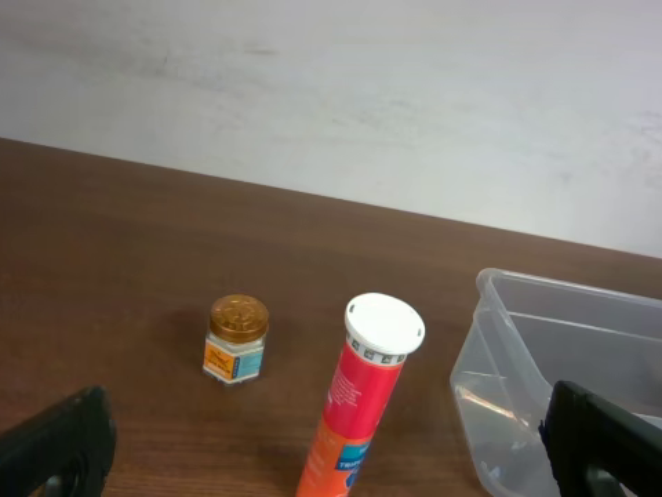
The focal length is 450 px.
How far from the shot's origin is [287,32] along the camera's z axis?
20.89 inches

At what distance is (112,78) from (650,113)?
70.8cm

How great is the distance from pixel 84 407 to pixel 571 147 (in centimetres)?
68.4

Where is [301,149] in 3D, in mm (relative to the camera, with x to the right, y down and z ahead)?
(-40, -133, 604)

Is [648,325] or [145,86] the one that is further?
[145,86]

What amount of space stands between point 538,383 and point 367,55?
0.443 metres

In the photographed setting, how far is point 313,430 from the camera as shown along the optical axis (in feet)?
0.978

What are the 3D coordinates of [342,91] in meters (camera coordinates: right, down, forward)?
(0.015, -0.199, 0.569)

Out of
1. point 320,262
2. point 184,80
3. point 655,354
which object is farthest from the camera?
point 184,80

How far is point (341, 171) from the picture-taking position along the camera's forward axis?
0.623 metres

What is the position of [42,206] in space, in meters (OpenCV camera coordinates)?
(-0.298, -0.043, 0.459)

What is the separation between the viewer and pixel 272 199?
594mm

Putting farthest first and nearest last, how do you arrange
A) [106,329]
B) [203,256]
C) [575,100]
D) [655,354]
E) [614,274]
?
[614,274] → [575,100] → [203,256] → [655,354] → [106,329]

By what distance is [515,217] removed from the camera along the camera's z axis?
0.675m

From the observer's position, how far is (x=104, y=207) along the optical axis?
482 mm

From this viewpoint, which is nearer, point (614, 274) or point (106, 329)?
point (106, 329)

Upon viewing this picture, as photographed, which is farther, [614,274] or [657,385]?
[614,274]

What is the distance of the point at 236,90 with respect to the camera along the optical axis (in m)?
0.561

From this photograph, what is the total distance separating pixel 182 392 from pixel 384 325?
0.184 m

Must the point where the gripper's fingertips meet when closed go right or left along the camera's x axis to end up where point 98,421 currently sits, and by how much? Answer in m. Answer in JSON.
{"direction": "left", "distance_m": 0.046}

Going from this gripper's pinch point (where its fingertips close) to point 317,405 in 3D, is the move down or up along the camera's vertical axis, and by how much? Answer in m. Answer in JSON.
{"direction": "down", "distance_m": 0.077}

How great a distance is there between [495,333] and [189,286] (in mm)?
259

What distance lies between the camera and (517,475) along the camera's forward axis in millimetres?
268

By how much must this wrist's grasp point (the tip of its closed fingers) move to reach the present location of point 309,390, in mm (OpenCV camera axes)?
(-15, 70, 234)

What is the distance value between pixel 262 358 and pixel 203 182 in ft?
1.048

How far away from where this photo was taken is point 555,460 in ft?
0.300

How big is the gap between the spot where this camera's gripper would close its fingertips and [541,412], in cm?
18.6
